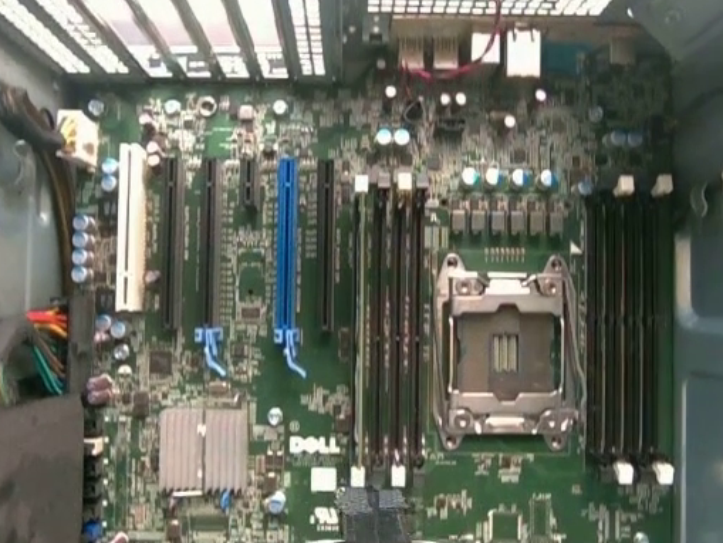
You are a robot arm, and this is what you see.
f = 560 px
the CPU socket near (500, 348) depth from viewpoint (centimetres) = 29.7
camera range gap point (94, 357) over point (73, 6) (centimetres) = 6.3
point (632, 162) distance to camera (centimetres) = 30.9
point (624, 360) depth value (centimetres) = 29.9
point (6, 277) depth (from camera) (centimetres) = 25.0
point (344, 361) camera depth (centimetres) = 29.6
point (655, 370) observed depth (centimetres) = 29.7
